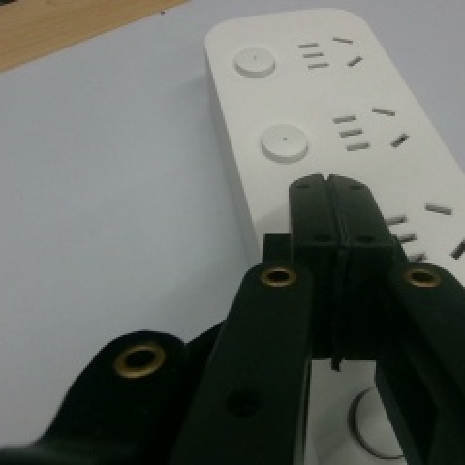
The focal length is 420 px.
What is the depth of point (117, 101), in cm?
19.1
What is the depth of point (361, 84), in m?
0.153
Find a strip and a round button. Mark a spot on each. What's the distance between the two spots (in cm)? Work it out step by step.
Strip: at (312, 107), depth: about 14.4 cm
Round button: at (285, 144), depth: about 13.2 cm
Gap across the image: about 1.8 cm
Depth gap = 14.4 - 13.2 = 1.2 cm
Straight-line distance = sqrt(gap across the image^2 + depth gap^2) = sqrt(1.8^2 + 1.2^2) = 2.2 cm
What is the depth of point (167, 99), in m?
0.192
